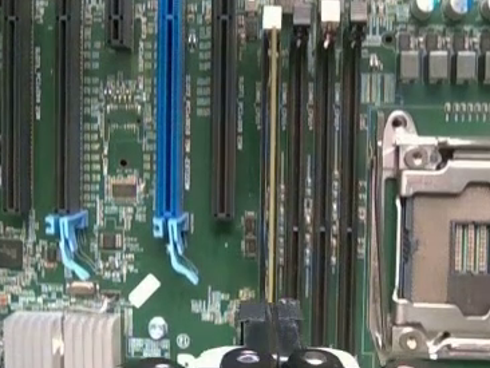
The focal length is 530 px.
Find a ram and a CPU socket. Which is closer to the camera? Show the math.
Ram: pixel (272, 158), depth ≈ 17.4 cm
CPU socket: pixel (471, 252), depth ≈ 20.1 cm
Depths: 17.4 < 20.1
Closer: ram
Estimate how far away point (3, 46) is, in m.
0.20
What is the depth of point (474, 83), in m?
0.20
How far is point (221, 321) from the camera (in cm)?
20.9
